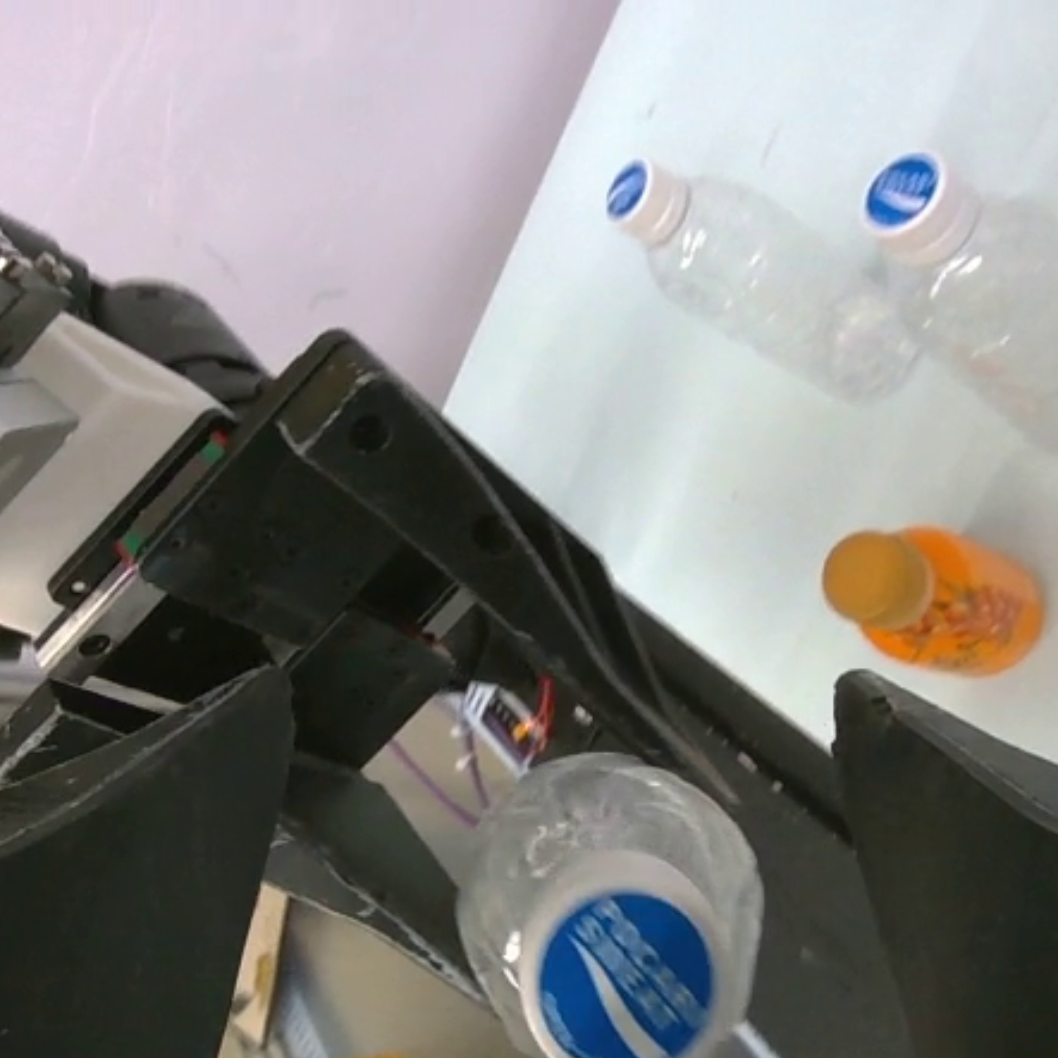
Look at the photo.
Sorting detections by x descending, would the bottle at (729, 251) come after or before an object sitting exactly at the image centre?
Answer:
before
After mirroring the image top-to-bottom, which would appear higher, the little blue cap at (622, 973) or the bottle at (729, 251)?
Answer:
the little blue cap
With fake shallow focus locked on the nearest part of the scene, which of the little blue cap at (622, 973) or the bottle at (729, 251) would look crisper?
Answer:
the little blue cap
